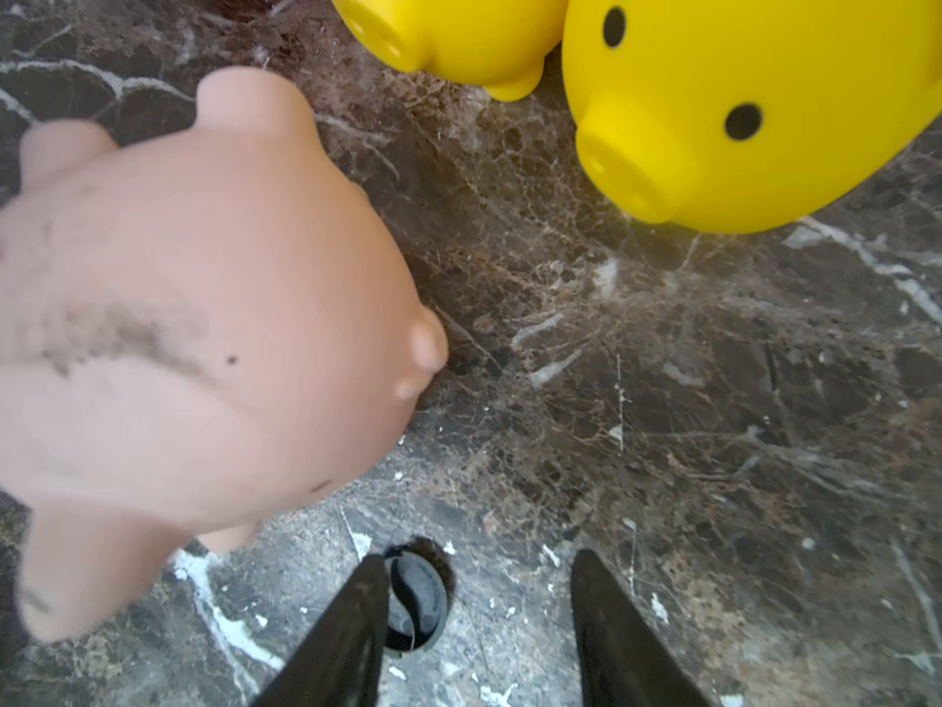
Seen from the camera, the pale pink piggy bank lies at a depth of 8 centimetres.
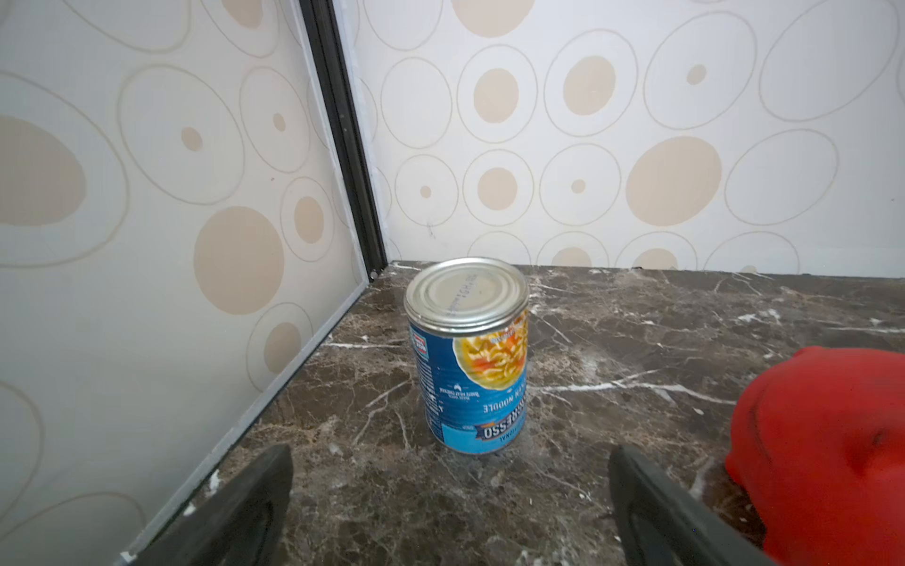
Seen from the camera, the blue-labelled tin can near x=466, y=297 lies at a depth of 21 centimetres.
